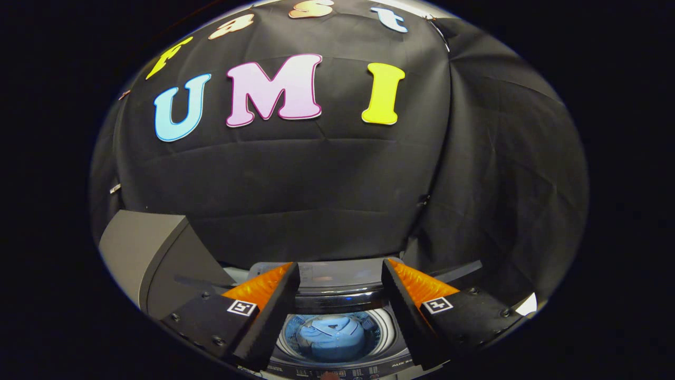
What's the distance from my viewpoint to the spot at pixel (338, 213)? 0.776 m
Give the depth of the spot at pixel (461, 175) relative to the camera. 0.602 m
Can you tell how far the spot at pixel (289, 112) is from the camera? 0.518 m
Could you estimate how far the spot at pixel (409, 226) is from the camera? 0.916 m
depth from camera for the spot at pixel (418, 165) 0.713 m
